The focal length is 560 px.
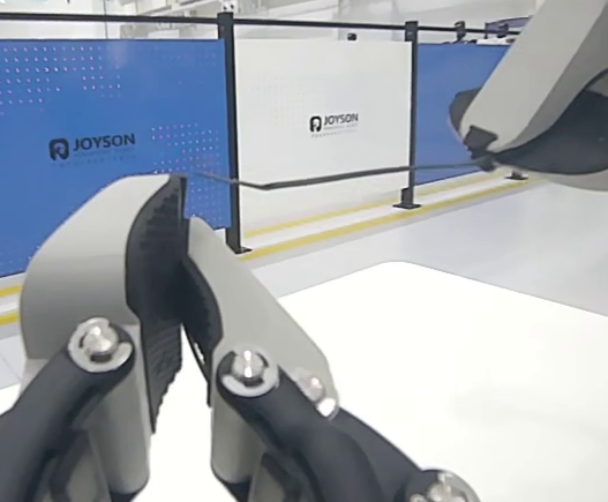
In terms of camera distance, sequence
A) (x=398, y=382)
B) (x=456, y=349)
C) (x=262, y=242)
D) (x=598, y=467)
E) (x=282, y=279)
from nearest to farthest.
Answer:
(x=598, y=467)
(x=398, y=382)
(x=456, y=349)
(x=282, y=279)
(x=262, y=242)

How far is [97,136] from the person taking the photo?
2.123 metres

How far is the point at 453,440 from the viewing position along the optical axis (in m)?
0.437

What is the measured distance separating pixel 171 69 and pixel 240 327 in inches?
94.38

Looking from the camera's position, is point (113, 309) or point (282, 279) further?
point (282, 279)

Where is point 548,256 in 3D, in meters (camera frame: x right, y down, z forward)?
(1.057, 0.021, 2.730)

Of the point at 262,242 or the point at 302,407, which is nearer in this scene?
the point at 302,407

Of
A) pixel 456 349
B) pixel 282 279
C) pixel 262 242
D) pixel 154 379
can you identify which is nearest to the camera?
pixel 154 379

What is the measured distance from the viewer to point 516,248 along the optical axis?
9.290 feet

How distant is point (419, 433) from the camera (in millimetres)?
441

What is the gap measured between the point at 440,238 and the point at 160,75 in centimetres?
162.3

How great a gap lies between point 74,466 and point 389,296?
2.051ft

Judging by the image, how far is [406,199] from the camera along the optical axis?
350.2 centimetres

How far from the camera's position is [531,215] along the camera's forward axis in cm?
339.8

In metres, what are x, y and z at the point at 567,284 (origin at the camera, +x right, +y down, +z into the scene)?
(1.001, 0.126, 2.417)

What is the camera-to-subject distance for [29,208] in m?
1.988

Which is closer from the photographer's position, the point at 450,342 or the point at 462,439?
the point at 462,439

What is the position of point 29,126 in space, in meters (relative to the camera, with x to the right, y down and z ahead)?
(-1.021, -0.474, 1.913)

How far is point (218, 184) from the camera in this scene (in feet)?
8.530

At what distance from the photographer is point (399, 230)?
3154 millimetres

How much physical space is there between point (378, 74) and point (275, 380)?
3.310 metres

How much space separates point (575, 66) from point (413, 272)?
62.1 centimetres

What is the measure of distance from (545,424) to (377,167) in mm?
2951
